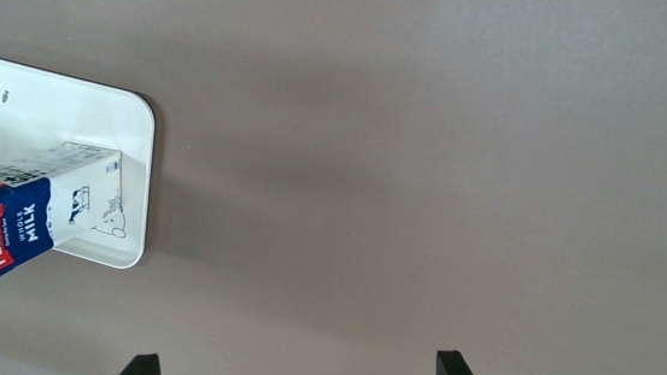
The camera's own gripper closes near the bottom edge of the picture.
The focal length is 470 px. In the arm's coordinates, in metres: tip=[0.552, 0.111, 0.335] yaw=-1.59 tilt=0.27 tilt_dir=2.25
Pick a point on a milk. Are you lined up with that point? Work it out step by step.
Milk: pixel (24, 224)
Going straight down, the gripper lands at: (384, 155)
Gap right in the picture ≈ -0.308 m
Gap up in the picture ≈ -0.041 m
Picture right, in the arm's axes = (cos(yaw), sin(yaw)) = (cos(-1.59), sin(-1.59)) = (-0.019, -1.000)
Picture up, in the arm's axes = (-sin(yaw), cos(yaw)) = (1.000, -0.019)
Move = gap right · picture right + gap up · picture up = -0.308 · (-0.019, -1.000) + (-0.041) · (1.000, -0.019) = (-0.035, 0.309) m
Target = tip + move = (0.552, 0.111) + (-0.035, 0.309) = (0.517, 0.420) m
Length of the move = √((-0.035)² + 0.309²) = 0.311 m
Lined up (within 0.02 m)? 0.311 ≥ 0.02, so no
